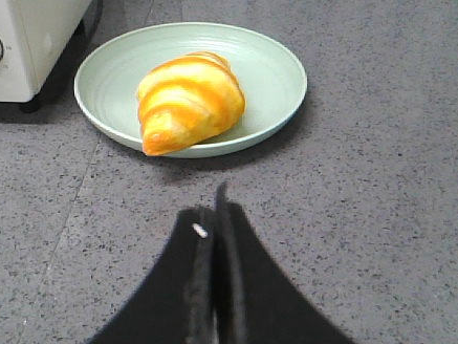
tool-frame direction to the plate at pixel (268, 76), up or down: down
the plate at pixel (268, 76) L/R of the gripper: right
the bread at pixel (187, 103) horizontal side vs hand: left
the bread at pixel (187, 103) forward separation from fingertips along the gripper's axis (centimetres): 23.6
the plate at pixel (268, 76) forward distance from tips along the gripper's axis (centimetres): 35.2
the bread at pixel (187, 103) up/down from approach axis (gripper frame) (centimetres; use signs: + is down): 5.3
